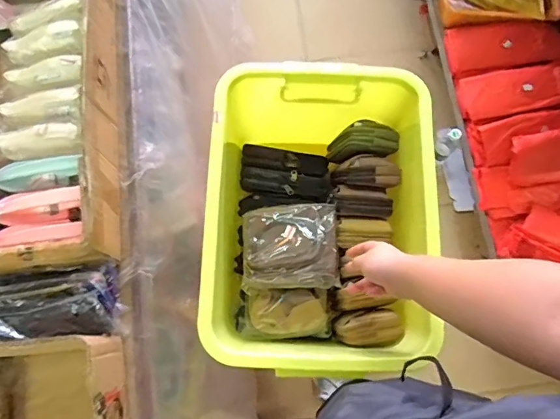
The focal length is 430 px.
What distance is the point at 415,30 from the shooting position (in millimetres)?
1709

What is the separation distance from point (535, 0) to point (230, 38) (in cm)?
96.3

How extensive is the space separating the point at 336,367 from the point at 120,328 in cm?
32.4

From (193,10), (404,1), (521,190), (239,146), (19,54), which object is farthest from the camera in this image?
(404,1)

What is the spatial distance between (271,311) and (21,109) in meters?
0.534

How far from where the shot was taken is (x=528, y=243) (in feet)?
3.910

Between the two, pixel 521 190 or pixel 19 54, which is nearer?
pixel 19 54

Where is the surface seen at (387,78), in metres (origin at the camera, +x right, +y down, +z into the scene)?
(0.187, -0.229, 0.755)

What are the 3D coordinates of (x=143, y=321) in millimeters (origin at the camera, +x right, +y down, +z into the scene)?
(-208, 170, 660)

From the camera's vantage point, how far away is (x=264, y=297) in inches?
30.84

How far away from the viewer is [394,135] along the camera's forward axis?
837mm

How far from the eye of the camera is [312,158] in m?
0.900

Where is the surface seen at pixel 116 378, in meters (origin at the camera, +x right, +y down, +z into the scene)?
(-0.233, 0.241, 0.615)

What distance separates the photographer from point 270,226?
80.2 centimetres

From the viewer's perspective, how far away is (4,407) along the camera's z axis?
59.3cm

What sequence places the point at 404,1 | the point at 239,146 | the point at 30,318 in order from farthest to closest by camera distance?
the point at 404,1, the point at 239,146, the point at 30,318

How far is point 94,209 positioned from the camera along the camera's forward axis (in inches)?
22.88

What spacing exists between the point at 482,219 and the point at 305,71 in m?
0.811

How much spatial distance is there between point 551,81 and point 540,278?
108.8 centimetres

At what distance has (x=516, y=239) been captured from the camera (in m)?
1.201

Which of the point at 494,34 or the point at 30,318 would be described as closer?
the point at 30,318

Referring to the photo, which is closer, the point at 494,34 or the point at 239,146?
the point at 239,146

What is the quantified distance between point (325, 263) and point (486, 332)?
0.335 metres
